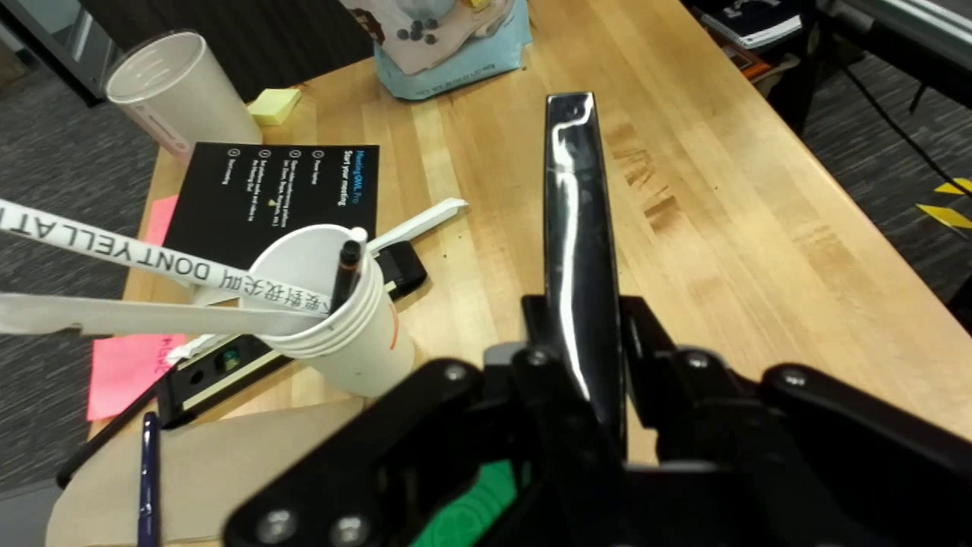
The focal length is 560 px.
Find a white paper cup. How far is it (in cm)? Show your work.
Location: (170, 88)
Edge pixels: (144, 129), (227, 78)
Size in pixels = √((227 − 144)² + (129 − 78)²) = 97 px
Actual size ≈ 8.8 cm
Depth = focal length × actual size ÷ size in pixels = 560 × 8.8 ÷ 97 = 50.8 cm
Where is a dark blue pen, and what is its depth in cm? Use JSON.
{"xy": [149, 525], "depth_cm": 36.9}
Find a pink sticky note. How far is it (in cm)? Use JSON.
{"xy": [130, 365], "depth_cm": 46.2}
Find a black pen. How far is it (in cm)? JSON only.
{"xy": [349, 260], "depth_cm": 26.7}
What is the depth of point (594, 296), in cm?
15.4
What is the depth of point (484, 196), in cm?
47.6
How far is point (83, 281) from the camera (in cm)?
222.1
